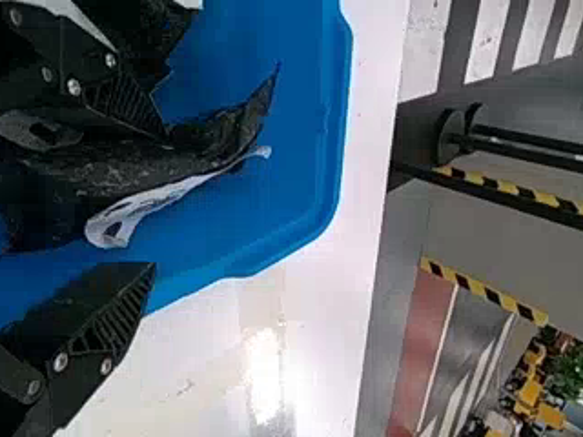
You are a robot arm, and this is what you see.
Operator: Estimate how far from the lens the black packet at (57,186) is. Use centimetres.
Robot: 15.4 centimetres
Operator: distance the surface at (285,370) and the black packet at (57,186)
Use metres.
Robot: 0.329 metres
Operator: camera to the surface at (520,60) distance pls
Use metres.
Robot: 2.727 metres
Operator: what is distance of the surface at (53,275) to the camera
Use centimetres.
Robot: 17.7 centimetres
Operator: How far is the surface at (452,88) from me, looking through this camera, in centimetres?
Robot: 213.8 centimetres
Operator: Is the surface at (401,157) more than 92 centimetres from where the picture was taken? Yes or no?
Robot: Yes
